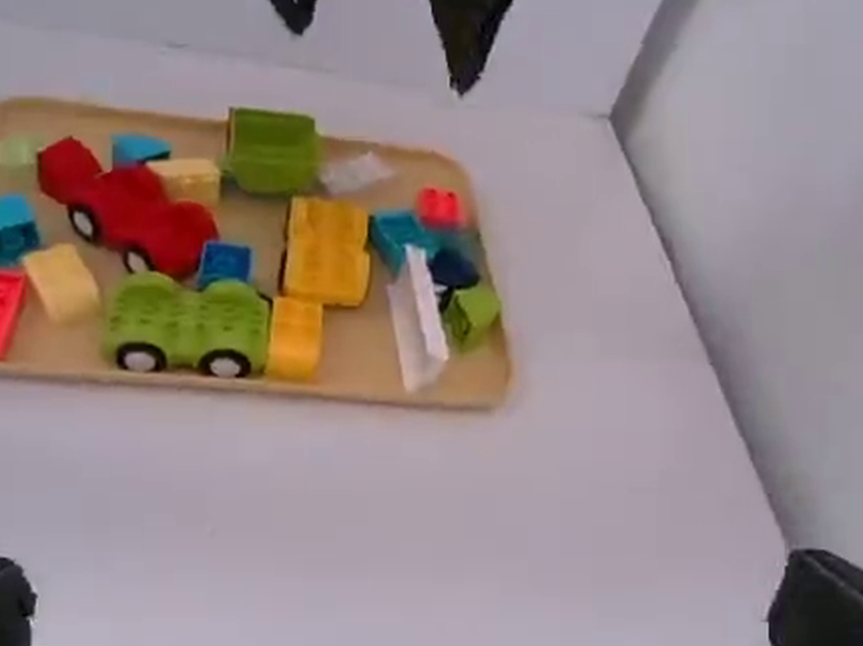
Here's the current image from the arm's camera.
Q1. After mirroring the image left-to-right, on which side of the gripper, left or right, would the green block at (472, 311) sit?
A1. left

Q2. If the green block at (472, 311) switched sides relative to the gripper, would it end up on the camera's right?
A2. no

